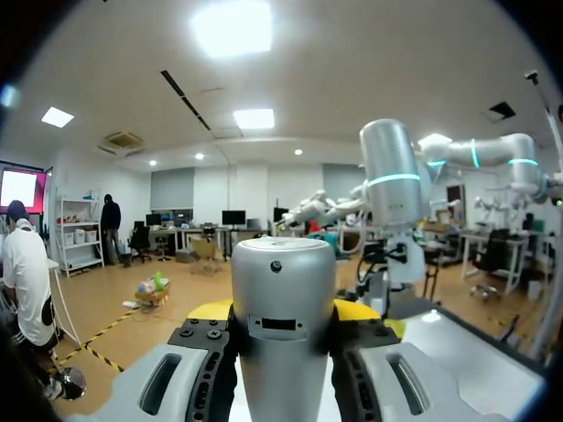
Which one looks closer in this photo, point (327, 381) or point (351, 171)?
point (327, 381)

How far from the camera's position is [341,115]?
2.745 metres

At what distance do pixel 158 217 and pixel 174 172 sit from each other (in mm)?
1307

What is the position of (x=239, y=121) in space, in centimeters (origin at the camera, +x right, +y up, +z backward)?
(-70.0, 148.5, -291.7)

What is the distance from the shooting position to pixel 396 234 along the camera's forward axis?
0.275 meters

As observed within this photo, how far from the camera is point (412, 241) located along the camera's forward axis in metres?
0.260

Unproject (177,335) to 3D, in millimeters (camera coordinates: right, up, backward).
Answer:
(-45, -52, -60)

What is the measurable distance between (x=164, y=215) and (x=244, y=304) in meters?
5.604

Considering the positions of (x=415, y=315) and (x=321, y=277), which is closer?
(x=321, y=277)

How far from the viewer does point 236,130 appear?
129.83 inches

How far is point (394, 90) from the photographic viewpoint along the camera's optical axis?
5.931 ft

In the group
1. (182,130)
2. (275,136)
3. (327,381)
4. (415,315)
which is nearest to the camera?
(327,381)

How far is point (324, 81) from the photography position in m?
1.902

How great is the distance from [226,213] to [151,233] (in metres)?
2.154

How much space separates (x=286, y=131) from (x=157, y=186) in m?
3.876

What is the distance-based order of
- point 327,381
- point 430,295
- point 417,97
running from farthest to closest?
point 417,97, point 430,295, point 327,381

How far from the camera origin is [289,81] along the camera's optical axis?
196.6cm

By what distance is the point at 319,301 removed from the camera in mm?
73

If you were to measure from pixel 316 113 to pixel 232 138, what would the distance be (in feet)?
5.768

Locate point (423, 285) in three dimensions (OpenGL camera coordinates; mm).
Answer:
(2077, -1071, -2132)

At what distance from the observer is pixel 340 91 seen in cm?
208.5

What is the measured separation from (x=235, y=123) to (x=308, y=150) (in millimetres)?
1841

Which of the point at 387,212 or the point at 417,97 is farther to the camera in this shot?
the point at 417,97
